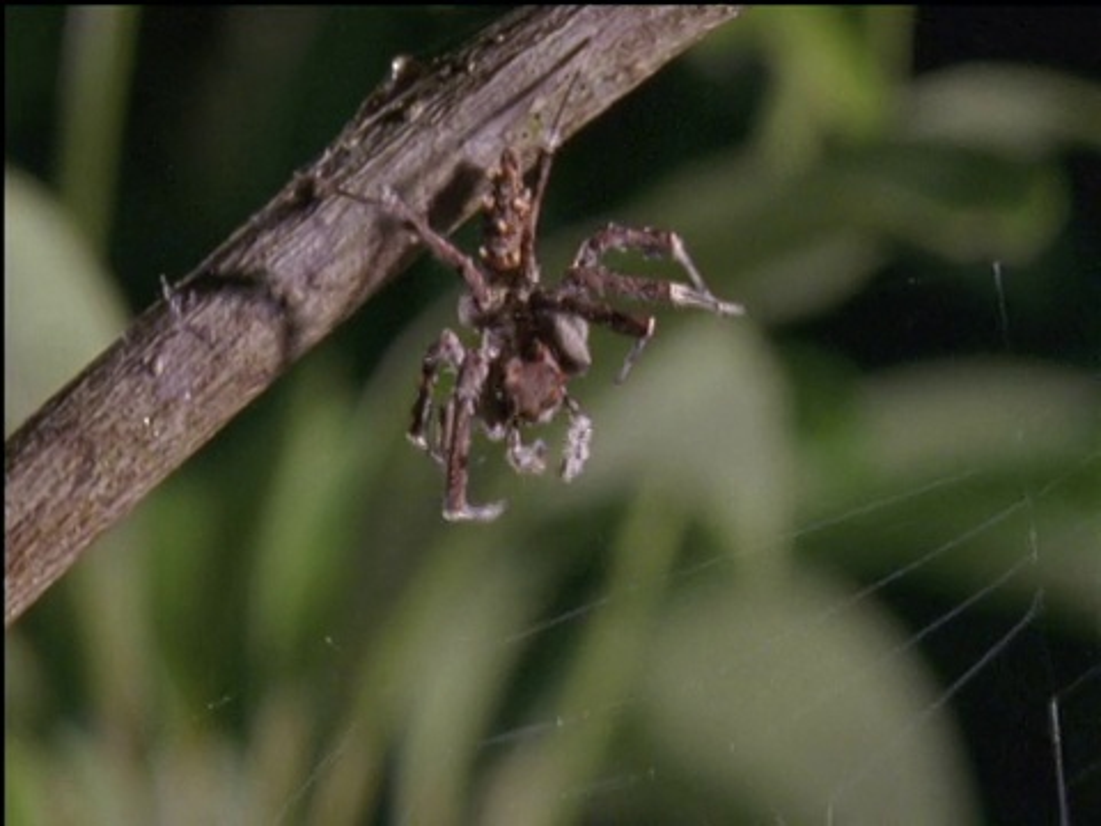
### Tell me if the spot at (102, 47) is beyond 40 cm from the camera.
No

### I want to know how far the jumping spider at pixel (528, 331) is from the camera. (in centimeters)
13.7

### From where this photo was taken, how far away is the spot at (386, 221)? (in centimeters)
11.0

### Okay, the spot at (950, 434) versus the spot at (283, 276): which one's closer to the camera?
spot at (283, 276)

